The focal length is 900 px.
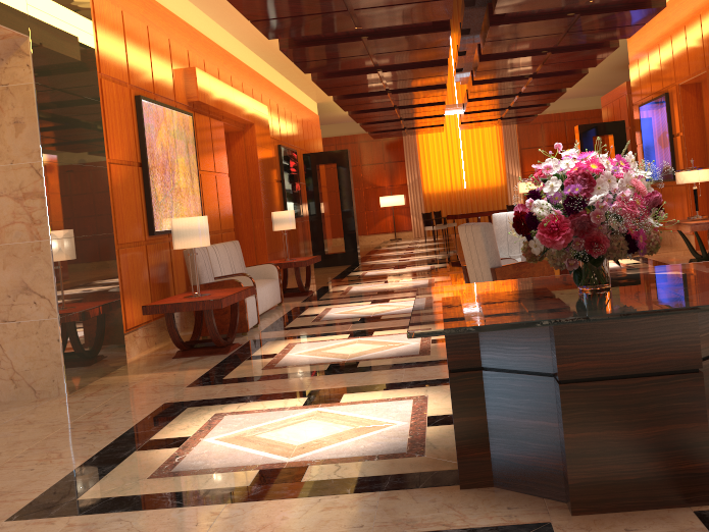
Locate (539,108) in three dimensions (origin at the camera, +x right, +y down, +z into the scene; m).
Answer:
(4.72, -4.02, 22.77)

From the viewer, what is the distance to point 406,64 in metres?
14.0

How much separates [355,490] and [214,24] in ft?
34.9

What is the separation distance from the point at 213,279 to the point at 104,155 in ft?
7.16

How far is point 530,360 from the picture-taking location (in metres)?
3.52

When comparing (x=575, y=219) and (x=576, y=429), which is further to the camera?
(x=575, y=219)

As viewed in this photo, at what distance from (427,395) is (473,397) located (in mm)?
1912

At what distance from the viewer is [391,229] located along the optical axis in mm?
31011

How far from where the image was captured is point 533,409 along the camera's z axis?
3.54 meters

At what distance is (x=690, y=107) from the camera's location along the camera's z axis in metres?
14.0

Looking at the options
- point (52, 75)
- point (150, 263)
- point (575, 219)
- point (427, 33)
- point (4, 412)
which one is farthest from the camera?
point (427, 33)

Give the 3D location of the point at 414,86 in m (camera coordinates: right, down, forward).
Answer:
(1.08, -3.23, 16.02)

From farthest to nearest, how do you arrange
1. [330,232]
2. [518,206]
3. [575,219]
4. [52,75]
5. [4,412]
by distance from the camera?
1. [330,232]
2. [52,75]
3. [4,412]
4. [518,206]
5. [575,219]

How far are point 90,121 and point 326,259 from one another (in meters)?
11.9

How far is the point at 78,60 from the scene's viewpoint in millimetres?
7707

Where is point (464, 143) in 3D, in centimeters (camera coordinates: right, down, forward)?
(375, -418, 3046)

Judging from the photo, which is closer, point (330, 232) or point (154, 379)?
point (154, 379)

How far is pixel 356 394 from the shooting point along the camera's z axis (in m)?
5.89

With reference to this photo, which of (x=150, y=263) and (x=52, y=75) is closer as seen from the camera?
(x=52, y=75)

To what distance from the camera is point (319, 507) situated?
3.75 meters

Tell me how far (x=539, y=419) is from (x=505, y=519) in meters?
0.40

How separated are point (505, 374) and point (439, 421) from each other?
1.40 metres

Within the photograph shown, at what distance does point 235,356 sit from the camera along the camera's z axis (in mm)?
8120
